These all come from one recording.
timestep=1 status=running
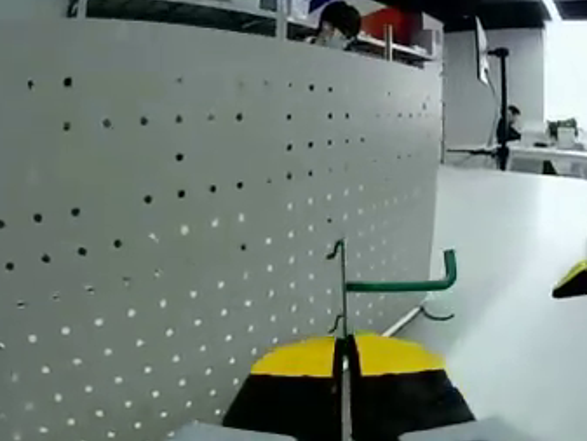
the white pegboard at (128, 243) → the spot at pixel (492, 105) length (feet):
17.3
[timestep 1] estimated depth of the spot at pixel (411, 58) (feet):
13.1
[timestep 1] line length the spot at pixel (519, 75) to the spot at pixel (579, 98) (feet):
3.2
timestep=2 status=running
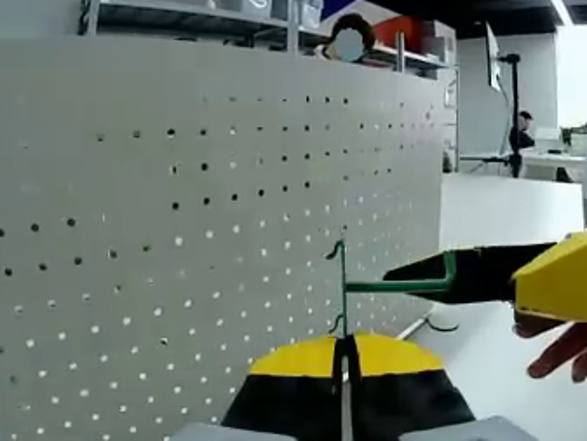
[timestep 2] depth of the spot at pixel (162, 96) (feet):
0.8
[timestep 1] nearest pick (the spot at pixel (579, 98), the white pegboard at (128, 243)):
white pegboard at (128, 243)
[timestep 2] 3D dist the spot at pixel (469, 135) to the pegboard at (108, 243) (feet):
17.5
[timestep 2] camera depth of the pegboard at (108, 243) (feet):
0.7
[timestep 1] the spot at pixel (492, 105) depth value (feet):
14.4
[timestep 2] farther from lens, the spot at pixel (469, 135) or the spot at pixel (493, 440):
spot at pixel (469, 135)
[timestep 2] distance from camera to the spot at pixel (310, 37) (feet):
8.8
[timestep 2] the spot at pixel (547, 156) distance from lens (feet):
9.4
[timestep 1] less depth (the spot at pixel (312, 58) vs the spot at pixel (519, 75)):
spot at pixel (312, 58)
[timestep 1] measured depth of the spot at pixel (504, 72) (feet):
6.0
